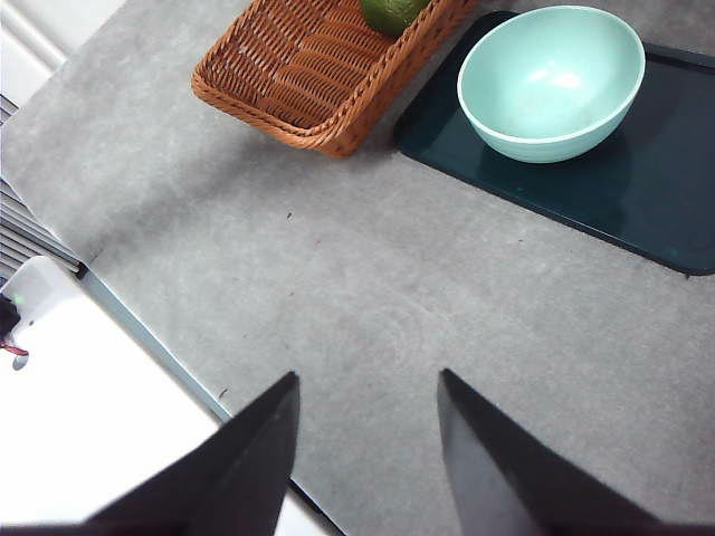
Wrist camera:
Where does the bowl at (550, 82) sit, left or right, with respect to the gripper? right
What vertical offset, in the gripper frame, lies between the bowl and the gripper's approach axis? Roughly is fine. 6 centimeters up
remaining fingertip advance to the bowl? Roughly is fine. around 32 centimeters
